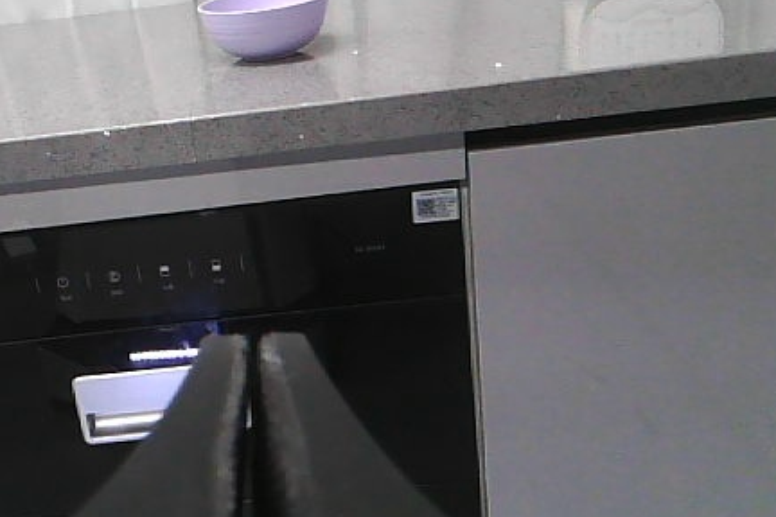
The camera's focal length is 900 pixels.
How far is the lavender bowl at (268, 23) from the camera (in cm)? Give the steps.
Actual span ≈ 11.5 cm
Edge pixels: (208, 32), (324, 15)
Span in pixels = √((324 − 208)² + (32 − 15)²) = 117 px
Distance from the camera = focal length × actual span / span in pixels = 900 × 11.5 / 117 = 88.5 cm
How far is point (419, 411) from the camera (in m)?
0.860
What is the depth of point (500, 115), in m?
0.731
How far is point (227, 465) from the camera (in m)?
0.085
